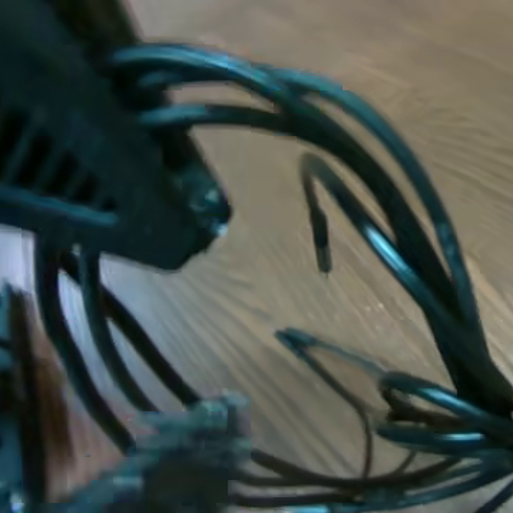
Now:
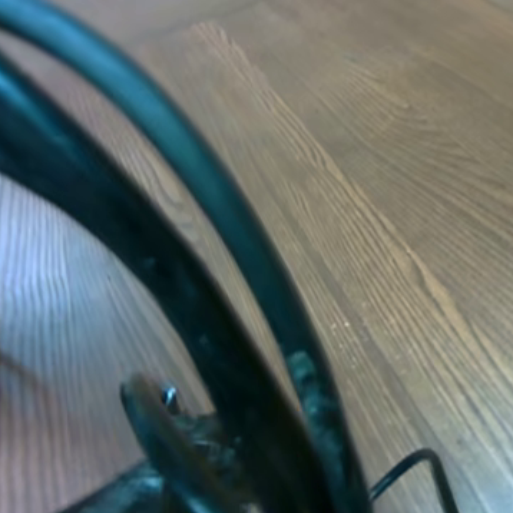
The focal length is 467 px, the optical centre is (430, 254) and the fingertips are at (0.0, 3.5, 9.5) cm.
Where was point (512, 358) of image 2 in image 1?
out of view
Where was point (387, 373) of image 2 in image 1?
[428, 349]
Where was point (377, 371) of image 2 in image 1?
[417, 349]
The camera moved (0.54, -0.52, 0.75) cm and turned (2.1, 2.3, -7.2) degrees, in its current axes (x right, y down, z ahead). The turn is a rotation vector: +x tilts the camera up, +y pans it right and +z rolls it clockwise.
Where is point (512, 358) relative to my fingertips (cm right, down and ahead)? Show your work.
In image 1: out of view, so can't triangulate
Estimated depth ≈ 34.7 cm
Right of the camera = (x - centre x) * depth / focal length = (512 - 430) * 34.7 / 467 = 6.1 cm
Down from the camera = (y - centre y) * depth / focal length = (358 - 254) * 34.7 / 467 = 7.7 cm
Offset = (right, down, depth) - fingertips = (6.1, 7.7, 34.7) - (0.0, 3.5, 9.5) = (6.1, 4.2, 25.2) cm
Would closing now pinch that exact spot? no
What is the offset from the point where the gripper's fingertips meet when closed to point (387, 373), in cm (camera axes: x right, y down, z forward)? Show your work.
In image 1: (428, 349)
Lens distortion: small
With the camera's turn undone = (428, 349) rotated by (-2.1, -2.3, 7.2) degrees = (396, 365)
Disparity in x = 396 - 387 = 9 px, too small to triangulate
Estimated depth ≈ 34.8 cm
Right of the camera = (x - centre x) * depth / focal length = (387 - 430) * 34.8 / 467 = -3.2 cm
Down from the camera = (y - centre y) * depth / focal length = (373 - 254) * 34.8 / 467 = 8.9 cm
Offset = (right, down, depth) - fingertips = (-3.2, 8.9, 34.8) - (0.0, 3.5, 9.5) = (-3.2, 5.4, 25.3) cm
Would closing now pinch that exact spot? no
